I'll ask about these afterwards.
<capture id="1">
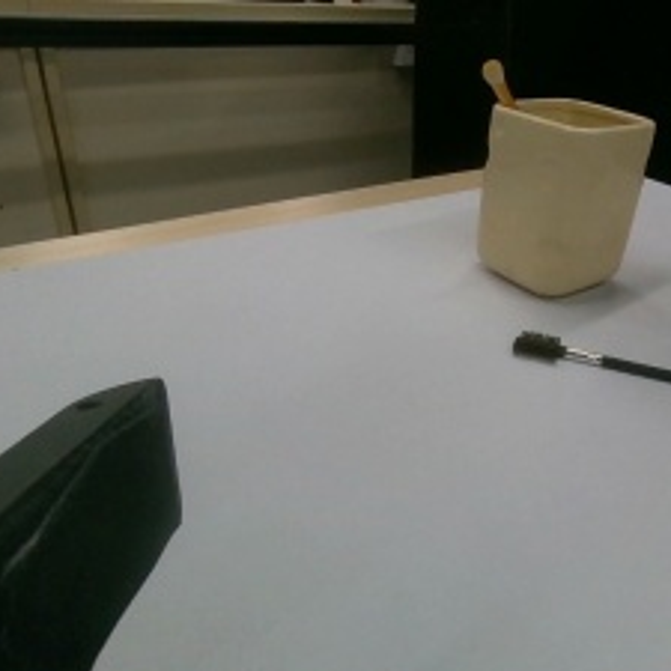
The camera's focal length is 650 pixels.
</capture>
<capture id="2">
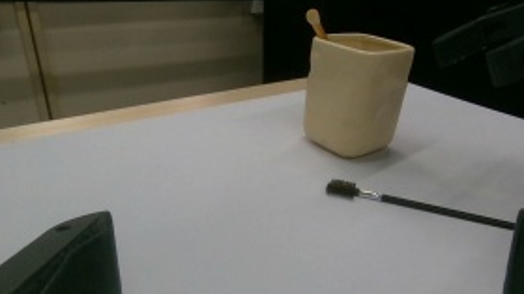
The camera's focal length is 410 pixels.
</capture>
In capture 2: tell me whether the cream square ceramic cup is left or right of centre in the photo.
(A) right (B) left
A
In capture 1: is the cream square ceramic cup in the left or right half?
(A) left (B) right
B
